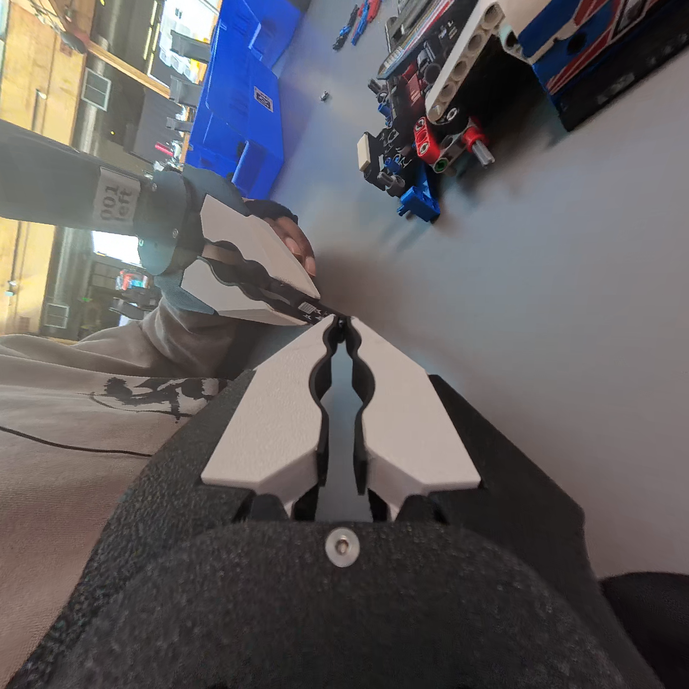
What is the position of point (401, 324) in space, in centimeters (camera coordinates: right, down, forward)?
(3.3, -1.1, 16.4)

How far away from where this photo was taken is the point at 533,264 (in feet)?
0.373

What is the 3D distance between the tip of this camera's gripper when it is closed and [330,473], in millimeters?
106

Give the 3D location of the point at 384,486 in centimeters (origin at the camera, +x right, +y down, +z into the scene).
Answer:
(1.0, 3.5, 7.2)

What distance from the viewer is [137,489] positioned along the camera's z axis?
0.202 ft

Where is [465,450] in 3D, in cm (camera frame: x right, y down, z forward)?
(3.0, 2.6, 7.0)

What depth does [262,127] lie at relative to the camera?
0.392 m

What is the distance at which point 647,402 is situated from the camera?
0.082 meters

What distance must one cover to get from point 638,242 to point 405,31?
0.125 metres

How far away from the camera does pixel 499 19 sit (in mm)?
102

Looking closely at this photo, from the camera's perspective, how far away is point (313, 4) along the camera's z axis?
16.64 inches

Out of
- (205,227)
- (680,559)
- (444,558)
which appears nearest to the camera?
(444,558)

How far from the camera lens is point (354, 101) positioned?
264mm

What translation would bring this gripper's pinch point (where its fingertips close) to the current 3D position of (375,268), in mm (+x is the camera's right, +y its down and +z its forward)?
(21, -36, 40)

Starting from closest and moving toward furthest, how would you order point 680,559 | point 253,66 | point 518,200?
point 680,559 < point 518,200 < point 253,66

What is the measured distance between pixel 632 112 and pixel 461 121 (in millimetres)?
57

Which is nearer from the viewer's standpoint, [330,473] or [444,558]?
[444,558]

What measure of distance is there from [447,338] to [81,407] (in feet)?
1.022

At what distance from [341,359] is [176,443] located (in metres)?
0.139

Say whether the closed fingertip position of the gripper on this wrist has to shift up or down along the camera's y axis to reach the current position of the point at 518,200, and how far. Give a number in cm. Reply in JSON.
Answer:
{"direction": "up", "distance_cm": 4.7}

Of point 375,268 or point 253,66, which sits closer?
point 375,268

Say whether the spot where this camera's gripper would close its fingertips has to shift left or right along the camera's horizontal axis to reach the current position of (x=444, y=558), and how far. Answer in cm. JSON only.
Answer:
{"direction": "right", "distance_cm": 1.7}

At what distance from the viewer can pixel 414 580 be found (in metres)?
0.046

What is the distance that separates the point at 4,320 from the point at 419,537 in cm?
724.7

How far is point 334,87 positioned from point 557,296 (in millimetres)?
337

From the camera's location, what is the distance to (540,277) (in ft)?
0.364

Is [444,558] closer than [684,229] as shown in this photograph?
Yes
